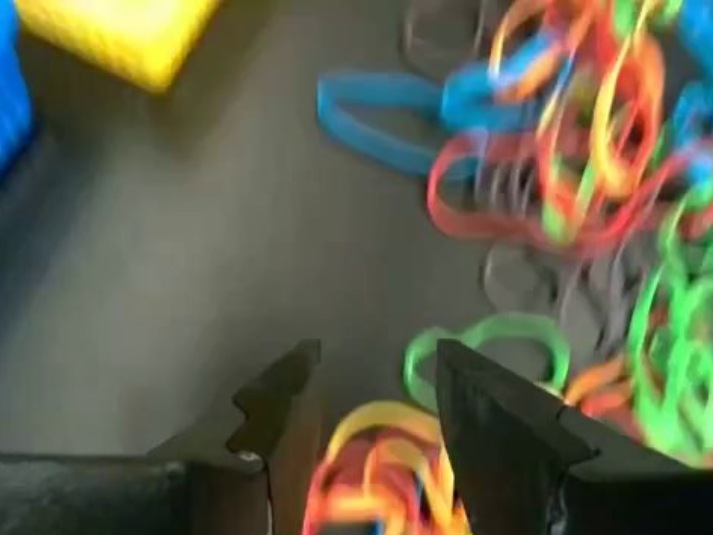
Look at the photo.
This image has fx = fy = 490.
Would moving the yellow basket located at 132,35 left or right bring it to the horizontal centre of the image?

right

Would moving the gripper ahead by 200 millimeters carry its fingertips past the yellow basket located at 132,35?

yes

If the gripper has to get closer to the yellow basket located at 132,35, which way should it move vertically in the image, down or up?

up

